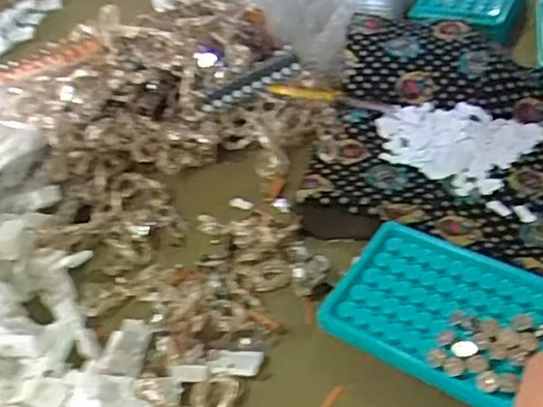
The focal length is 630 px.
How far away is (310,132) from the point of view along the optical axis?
56.1cm

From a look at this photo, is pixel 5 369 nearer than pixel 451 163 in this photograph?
Yes

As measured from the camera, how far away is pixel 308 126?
0.56m

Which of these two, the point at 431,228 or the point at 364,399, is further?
the point at 431,228

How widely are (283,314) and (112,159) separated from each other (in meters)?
0.22

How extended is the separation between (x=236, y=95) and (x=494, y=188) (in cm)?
23.2

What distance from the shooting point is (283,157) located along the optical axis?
542 millimetres

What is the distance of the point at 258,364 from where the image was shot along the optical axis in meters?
0.40

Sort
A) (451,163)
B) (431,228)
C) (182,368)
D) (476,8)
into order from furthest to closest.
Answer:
(476,8) → (451,163) → (431,228) → (182,368)

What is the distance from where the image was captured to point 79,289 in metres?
0.48

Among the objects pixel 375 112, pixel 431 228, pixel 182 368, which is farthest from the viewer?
pixel 375 112

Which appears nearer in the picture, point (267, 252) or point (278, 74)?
point (267, 252)

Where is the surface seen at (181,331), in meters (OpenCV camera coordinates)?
(-0.056, 0.081, 0.411)

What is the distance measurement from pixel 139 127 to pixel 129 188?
54 mm

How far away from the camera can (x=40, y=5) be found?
868 millimetres

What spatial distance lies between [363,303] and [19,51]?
587 millimetres

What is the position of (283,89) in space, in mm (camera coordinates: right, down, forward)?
(11, -103, 560)

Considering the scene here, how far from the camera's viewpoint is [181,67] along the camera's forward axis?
1.790 feet

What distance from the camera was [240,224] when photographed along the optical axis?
1.536 ft

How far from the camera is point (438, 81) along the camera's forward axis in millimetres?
541

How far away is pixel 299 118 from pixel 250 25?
0.10m

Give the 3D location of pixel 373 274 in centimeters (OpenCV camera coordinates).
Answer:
(6.9, 4.8, 42.3)

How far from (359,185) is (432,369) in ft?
0.58
